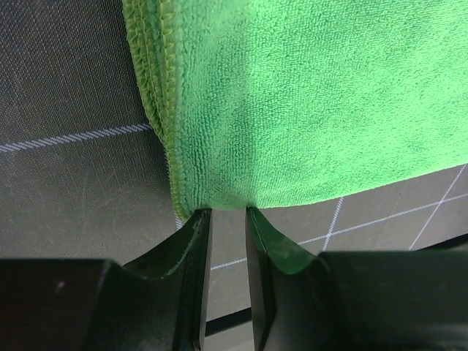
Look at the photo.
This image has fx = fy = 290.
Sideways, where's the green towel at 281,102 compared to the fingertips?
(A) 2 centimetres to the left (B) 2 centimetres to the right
B
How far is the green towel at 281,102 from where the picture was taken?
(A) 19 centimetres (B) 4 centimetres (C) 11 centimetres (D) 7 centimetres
C
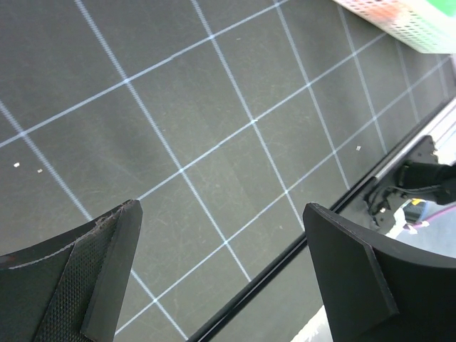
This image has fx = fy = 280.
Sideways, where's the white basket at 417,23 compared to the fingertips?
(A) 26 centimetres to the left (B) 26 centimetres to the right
B
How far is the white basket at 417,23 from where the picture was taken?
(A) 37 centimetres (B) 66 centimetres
A
